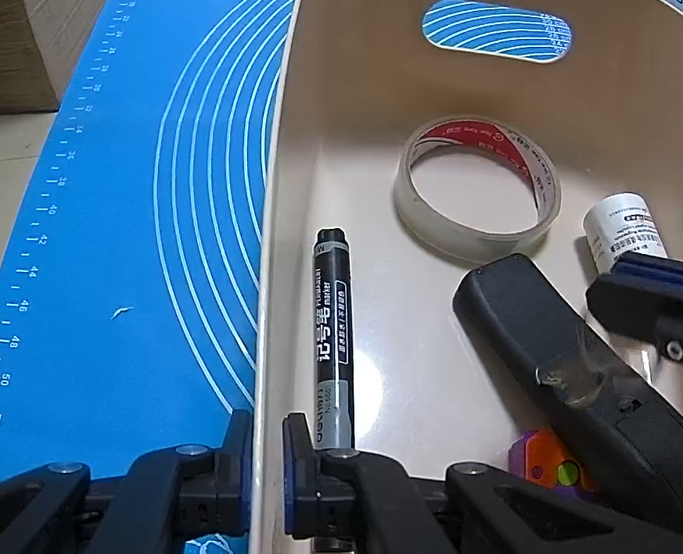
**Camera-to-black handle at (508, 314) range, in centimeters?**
25.0

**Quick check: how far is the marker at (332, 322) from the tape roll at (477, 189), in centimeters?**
12.0

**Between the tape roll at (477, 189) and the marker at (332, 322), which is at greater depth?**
tape roll

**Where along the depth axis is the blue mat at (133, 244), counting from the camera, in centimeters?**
27.7

